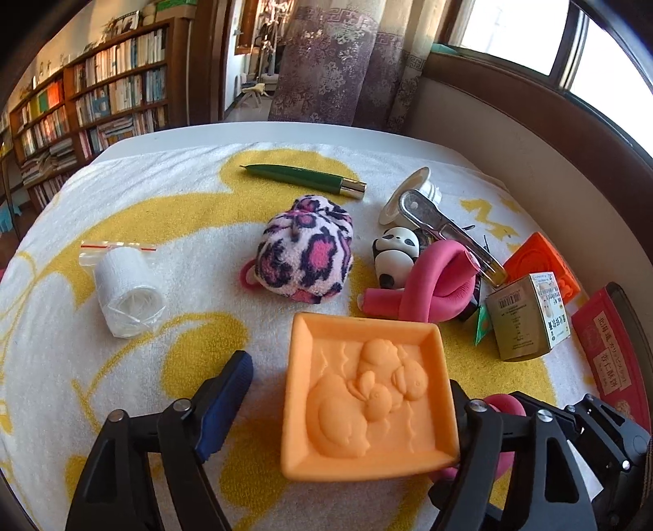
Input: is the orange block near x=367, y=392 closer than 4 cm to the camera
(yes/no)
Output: no
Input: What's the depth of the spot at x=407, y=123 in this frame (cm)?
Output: ~75 cm
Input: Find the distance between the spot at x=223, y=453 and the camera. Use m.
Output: ~0.09 m
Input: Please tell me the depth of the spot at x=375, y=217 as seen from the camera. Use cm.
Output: ~22 cm
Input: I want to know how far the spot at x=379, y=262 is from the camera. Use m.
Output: ~0.16 m
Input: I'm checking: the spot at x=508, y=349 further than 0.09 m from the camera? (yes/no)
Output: yes
